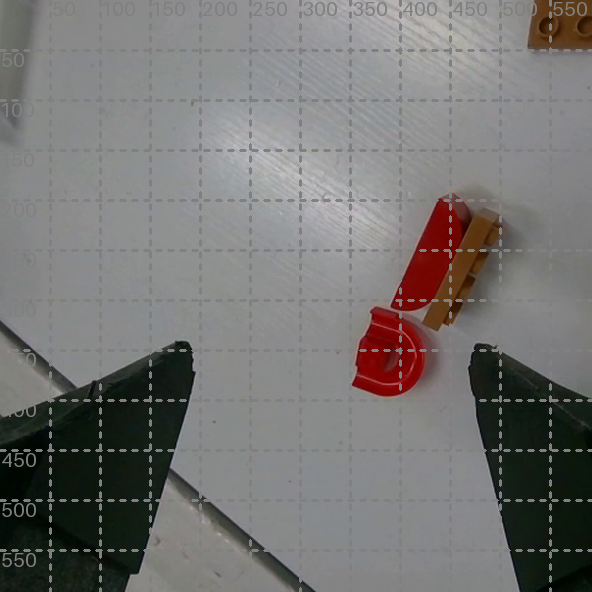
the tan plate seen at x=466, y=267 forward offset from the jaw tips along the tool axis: 0.08m
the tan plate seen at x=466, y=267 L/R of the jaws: right
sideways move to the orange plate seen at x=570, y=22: right: 0.10m
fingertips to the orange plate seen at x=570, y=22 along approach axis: 0.15m
